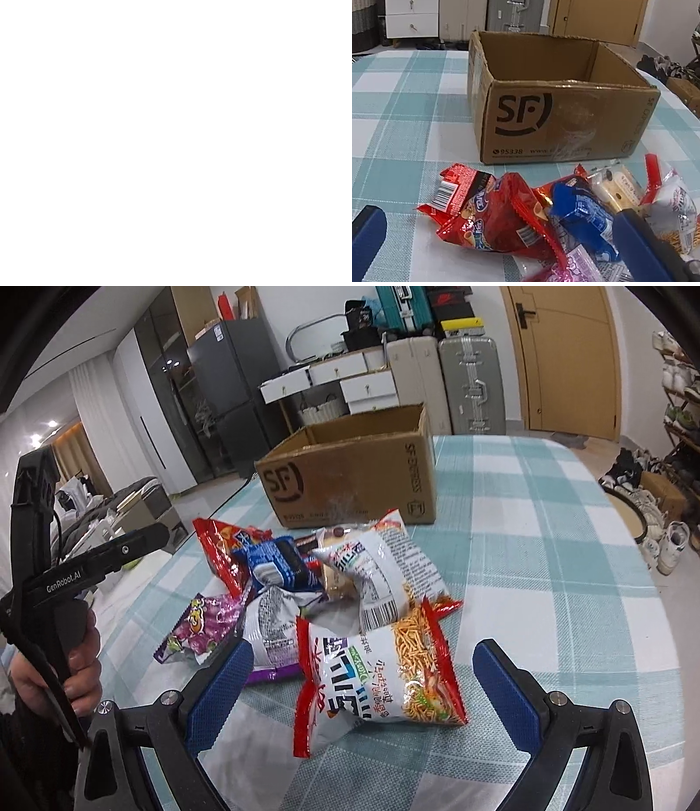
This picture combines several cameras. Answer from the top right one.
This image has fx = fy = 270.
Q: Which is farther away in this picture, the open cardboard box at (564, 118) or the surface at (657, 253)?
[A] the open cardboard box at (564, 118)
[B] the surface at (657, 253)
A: [A]
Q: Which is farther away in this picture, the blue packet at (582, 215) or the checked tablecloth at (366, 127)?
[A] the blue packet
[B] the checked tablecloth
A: [B]
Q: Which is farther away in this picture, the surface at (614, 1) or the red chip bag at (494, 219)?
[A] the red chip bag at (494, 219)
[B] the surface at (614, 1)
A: [B]
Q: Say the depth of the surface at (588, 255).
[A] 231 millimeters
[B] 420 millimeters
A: [A]
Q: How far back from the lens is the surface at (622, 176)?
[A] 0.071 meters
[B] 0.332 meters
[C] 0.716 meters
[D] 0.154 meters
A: [B]
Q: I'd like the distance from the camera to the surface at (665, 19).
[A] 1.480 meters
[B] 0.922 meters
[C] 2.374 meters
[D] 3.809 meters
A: [C]
